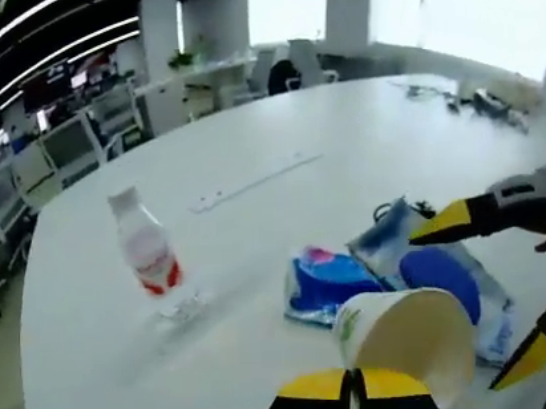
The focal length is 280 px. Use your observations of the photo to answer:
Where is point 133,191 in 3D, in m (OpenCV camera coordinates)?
(-0.128, -0.016, 0.235)

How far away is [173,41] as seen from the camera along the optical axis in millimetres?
4479

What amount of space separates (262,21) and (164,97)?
6.642ft

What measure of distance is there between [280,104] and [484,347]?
3.310ft

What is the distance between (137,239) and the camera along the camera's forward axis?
24.3 centimetres

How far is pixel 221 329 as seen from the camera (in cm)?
29.8

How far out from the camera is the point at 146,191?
2.017ft

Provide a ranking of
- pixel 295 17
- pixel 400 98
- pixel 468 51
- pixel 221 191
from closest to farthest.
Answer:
pixel 221 191 → pixel 400 98 → pixel 468 51 → pixel 295 17

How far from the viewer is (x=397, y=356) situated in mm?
101

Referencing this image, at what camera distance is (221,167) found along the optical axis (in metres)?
0.637

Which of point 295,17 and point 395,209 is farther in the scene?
point 295,17

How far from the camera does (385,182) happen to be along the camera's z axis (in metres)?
0.497

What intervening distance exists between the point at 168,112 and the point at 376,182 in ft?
9.662

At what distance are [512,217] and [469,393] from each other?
0.183 m

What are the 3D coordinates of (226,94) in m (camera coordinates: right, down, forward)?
(-0.485, -1.038, 2.532)

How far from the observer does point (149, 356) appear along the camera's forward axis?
0.280 metres

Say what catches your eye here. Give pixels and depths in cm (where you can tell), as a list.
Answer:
- smaller blue packet (323,283): 29.9 cm
- blue-and-white pouch (449,287)
- clear plastic bottle (145,254)
- white table (237,254): 39.6 cm

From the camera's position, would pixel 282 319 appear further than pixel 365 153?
No
